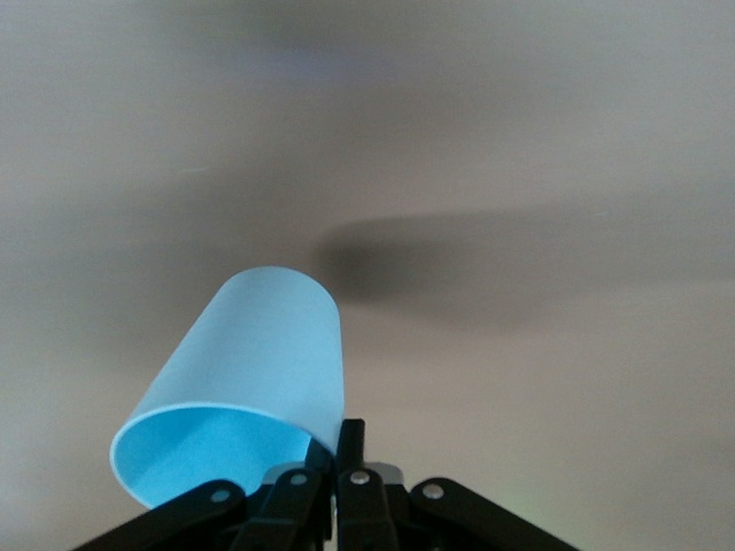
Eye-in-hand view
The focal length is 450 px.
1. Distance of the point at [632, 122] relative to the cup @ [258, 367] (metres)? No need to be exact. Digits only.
0.17
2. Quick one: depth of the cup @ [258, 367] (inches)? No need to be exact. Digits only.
5
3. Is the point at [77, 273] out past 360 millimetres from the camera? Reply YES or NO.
NO
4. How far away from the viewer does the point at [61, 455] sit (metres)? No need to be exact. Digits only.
0.41
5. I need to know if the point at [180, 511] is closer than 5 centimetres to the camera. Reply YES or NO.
NO
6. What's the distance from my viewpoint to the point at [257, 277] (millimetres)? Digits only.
182
